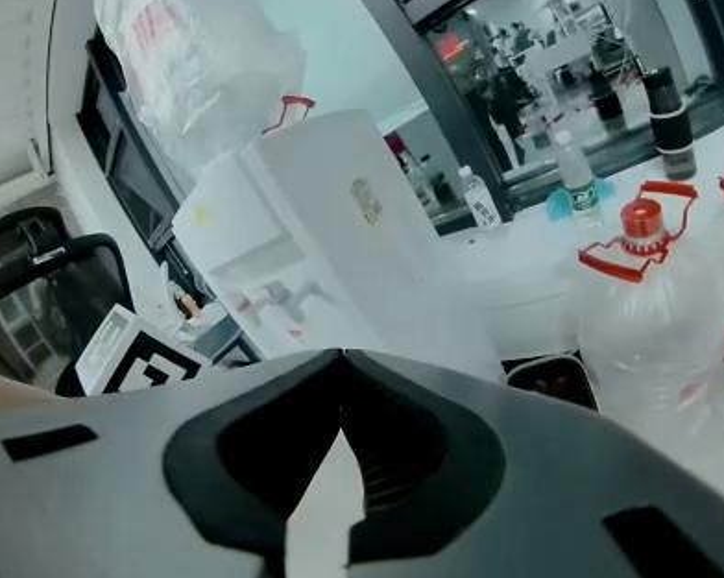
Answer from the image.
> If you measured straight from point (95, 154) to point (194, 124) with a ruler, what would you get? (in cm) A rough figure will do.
approx. 275 cm
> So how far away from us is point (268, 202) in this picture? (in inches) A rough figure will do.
approx. 10 in
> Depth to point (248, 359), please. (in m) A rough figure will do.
approx. 1.21 m
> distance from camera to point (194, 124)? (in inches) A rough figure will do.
approx. 12 in
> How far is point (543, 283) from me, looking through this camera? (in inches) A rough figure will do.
approx. 22 in
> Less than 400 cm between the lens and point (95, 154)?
yes
